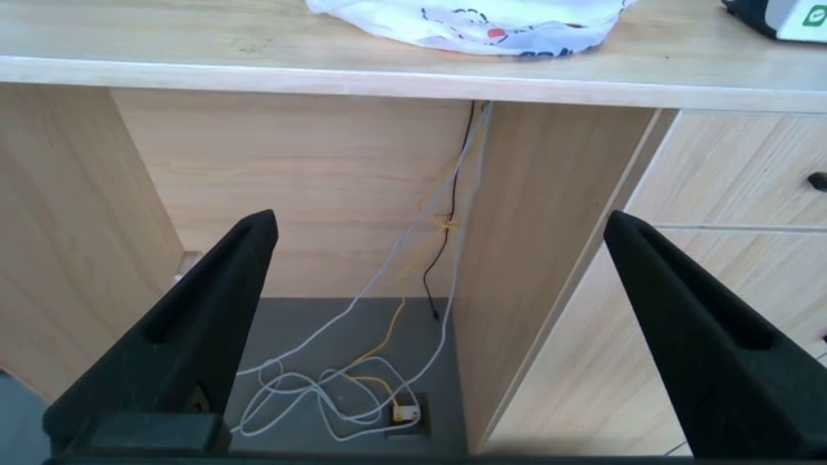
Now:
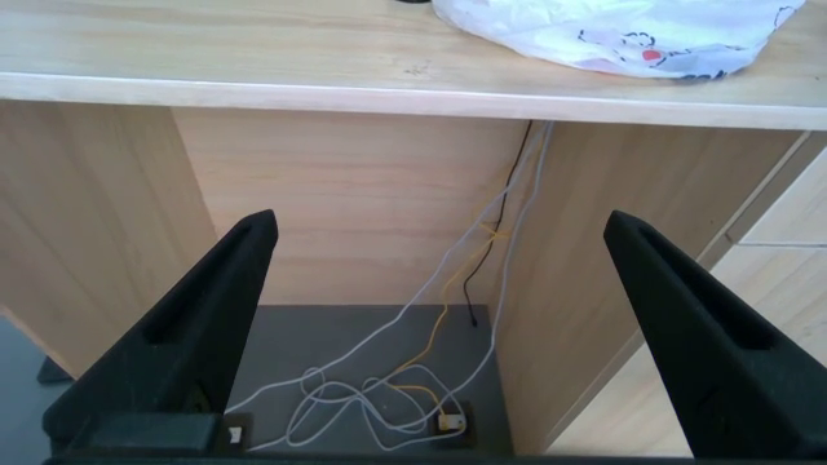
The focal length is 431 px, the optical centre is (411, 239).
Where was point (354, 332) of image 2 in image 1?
[314, 324]
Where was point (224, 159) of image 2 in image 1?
[171, 151]
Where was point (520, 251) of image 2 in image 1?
[470, 242]
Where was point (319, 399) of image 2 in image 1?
[276, 390]
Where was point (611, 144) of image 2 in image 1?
[532, 131]
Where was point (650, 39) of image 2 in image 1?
[480, 16]
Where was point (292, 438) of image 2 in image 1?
[246, 428]
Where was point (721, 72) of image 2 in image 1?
[565, 50]
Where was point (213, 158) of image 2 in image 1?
[161, 149]
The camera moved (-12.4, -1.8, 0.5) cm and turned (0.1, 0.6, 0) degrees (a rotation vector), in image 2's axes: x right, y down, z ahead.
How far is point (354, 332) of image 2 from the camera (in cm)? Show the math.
Same point in image 1: (314, 324)
Lens distortion: small
Corrected for the turn = (314, 324) rotated by (-0.1, -0.6, 0) degrees = (309, 325)
Shift in x = 309 - 354 = -45 px
Pixels from centre = 309 - 411 = -102 px
Depth = (focal length × move right - pixels from centre × move ahead) / shift = (431 × (-12.4) - (-102) × 0.5) / (-45) = (-5344.4 - (-51)) / (-45) = -5293.4 / (-45) = 117.6 cm
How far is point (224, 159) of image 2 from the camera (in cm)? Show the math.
Same point in image 1: (171, 151)
Lens distortion: small
Corrected for the turn = (171, 151) rotated by (-0.1, -0.6, 0) degrees = (165, 151)
Shift in x = 165 - 224 = -59 px
Pixels from centre = 165 - 411 = -246 px
Depth = (focal length × move right - pixels from centre × move ahead) / shift = (431 × (-12.4) - (-246) × 0.5) / (-59) = (-5344.4 - (-123)) / (-59) = -5221.4 / (-59) = 88.5 cm
